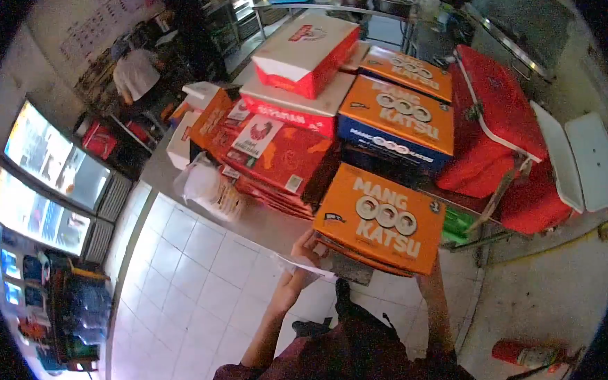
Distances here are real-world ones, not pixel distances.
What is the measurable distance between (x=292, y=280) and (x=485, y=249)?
1.620 metres

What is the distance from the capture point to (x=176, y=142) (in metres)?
0.622

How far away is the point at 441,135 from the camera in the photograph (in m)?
0.253

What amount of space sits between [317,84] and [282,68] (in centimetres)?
5.7

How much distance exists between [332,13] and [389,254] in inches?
89.65

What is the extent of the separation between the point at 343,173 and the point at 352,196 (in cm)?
3.9

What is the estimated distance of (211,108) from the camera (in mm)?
524

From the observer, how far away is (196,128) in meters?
0.508

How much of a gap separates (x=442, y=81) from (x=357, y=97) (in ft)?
0.604

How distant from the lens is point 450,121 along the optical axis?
262mm

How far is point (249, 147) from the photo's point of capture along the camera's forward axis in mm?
350

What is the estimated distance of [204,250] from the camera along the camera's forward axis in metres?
1.499

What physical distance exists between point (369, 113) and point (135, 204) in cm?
227.2

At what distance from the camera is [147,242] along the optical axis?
1.558 metres

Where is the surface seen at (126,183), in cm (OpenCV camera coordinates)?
(-175.3, -5.5, 156.6)

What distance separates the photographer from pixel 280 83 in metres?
0.309

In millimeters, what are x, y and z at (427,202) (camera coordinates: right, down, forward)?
(176, 18, 268)

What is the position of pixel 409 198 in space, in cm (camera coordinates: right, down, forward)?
(14.8, 1.2, 27.4)
